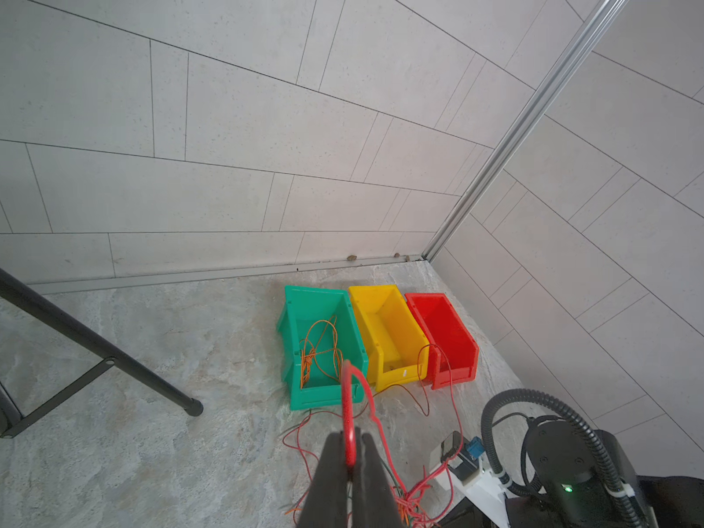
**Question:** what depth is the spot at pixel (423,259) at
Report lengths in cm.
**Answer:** 91.7 cm

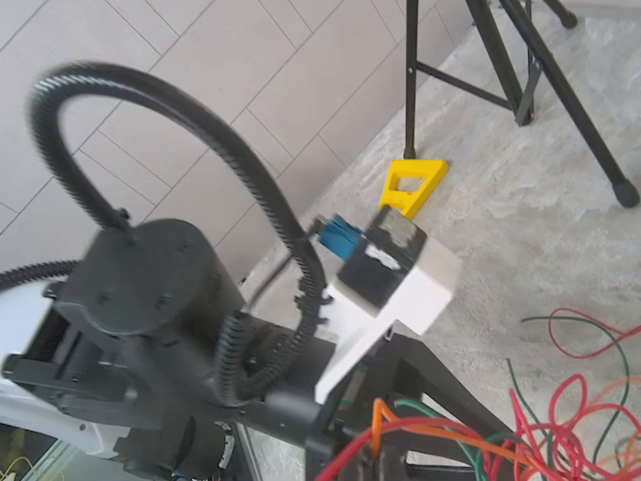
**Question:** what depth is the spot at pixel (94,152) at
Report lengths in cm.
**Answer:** 69.1 cm

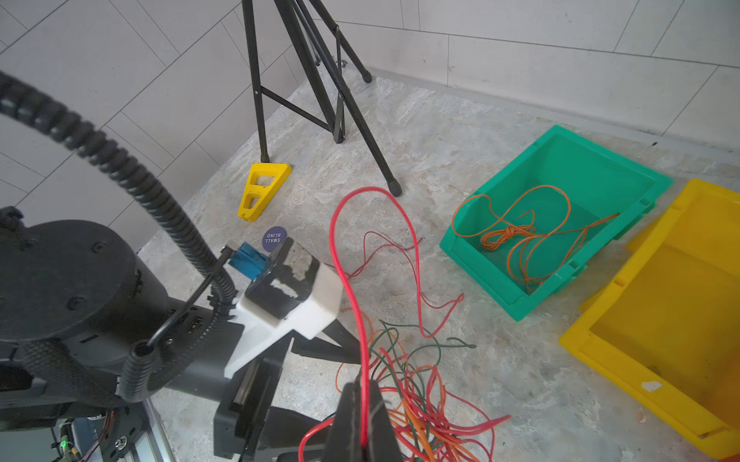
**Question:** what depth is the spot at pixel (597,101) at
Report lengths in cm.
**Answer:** 37.4 cm

